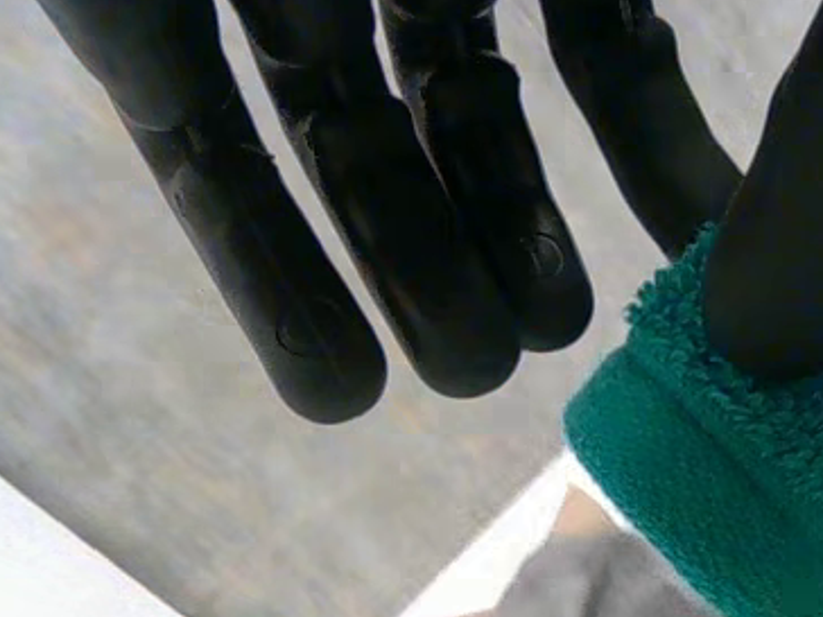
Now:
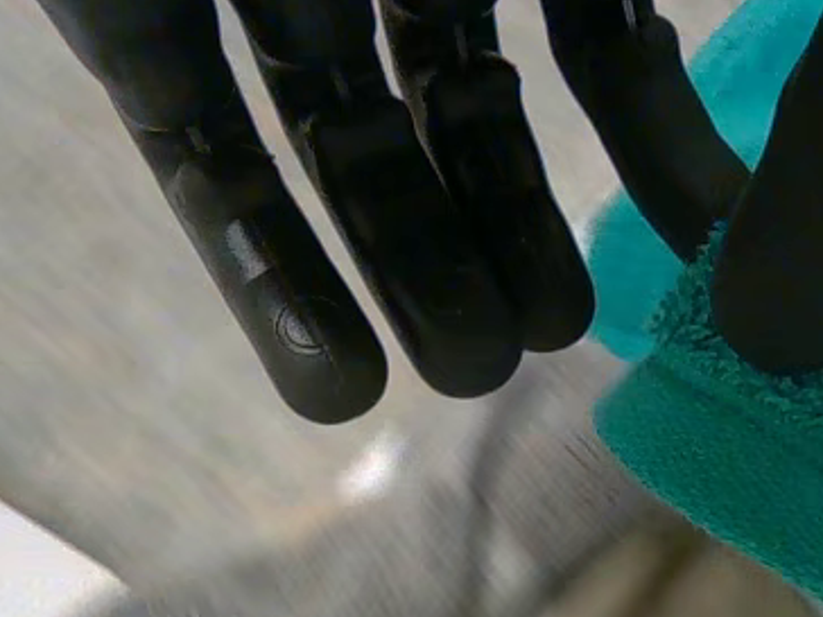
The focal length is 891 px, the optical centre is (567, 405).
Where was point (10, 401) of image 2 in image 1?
[182, 529]
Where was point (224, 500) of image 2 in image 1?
[331, 606]
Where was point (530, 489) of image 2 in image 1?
out of view
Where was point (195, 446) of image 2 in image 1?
[313, 564]
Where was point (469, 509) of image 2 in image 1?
out of view
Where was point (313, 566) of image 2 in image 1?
out of view
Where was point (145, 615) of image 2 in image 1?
out of view
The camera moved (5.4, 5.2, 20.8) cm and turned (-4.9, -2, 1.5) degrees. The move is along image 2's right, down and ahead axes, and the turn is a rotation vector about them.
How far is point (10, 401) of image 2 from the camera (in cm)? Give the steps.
Match in image 1: (182, 529)
Lens distortion: small
Without the rotation = (182, 529) rotated by (4.9, 2, -1.5) degrees = (224, 460)
Parallax in x = 224 - 10 = 214 px
Pixels from centre = 224 - 567 = -343 px
Depth = (focal length * move right - pixels from centre * move ahead) / parallax = (891 * 5.4 - (-343) * 20.8) / 214 = (4811.4 - (-7134.4)) / 214 = 11945.8 / 214 = 55.8 cm
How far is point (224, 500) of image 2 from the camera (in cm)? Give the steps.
Match in image 1: (331, 606)
Lens distortion: small
Without the rotation = (331, 606) rotated by (4.9, 2, -1.5) degrees = (372, 531)
Parallax in x = 372 - 224 = 148 px
Pixels from centre = 372 - 567 = -195 px
Depth = (focal length * move right - pixels from centre * move ahead) / parallax = (891 * 5.4 - (-195) * 20.8) / 148 = (4811.4 - (-4056)) / 148 = 8867.4 / 148 = 59.9 cm
